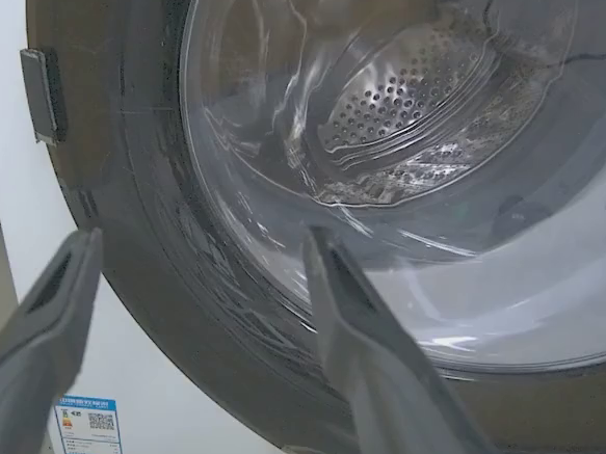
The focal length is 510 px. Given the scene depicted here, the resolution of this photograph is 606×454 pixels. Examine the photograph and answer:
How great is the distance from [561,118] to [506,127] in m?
0.036

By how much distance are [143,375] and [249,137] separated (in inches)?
10.23

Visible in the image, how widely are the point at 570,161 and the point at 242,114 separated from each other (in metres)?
0.244

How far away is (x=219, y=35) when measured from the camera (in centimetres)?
33.9

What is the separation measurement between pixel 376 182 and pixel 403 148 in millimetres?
34

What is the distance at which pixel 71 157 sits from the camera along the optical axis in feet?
1.050

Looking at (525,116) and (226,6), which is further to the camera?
(525,116)

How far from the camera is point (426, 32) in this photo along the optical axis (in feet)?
1.253

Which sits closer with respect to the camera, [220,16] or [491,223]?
[220,16]

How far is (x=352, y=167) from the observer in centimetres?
42.6

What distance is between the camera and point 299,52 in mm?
373

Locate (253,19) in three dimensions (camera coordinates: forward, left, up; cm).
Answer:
(34.6, 3.5, 14.3)

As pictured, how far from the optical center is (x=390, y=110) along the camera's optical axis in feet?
1.343

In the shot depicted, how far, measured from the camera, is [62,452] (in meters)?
0.552

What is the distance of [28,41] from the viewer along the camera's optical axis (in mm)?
290

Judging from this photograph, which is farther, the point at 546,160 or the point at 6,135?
the point at 546,160

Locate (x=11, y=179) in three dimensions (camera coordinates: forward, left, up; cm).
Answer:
(36.3, 22.6, 3.7)

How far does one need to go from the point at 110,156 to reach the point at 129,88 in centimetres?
4.6

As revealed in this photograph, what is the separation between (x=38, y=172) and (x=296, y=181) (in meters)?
0.203

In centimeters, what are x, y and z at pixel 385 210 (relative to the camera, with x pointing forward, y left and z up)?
(44.2, -6.5, 1.4)

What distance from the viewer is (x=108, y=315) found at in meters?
0.438
